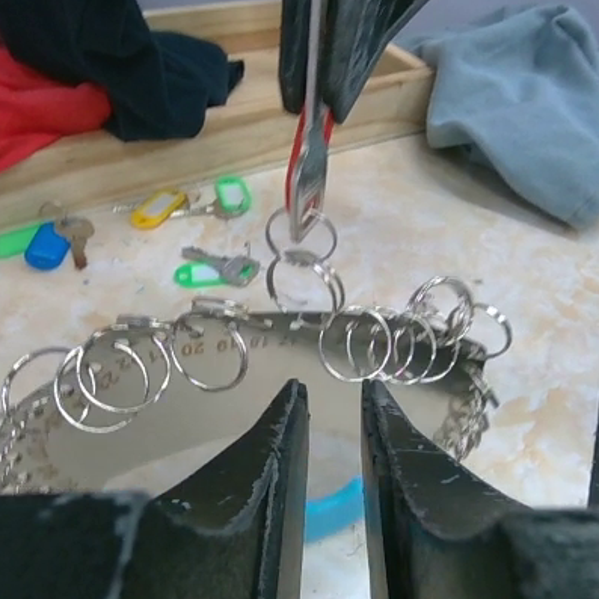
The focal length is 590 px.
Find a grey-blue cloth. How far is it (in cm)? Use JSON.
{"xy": [540, 106], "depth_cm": 45.4}
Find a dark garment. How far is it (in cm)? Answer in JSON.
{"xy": [64, 12], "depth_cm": 29.6}
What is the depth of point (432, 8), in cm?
63.6
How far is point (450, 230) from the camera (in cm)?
43.0
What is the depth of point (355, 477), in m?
0.273
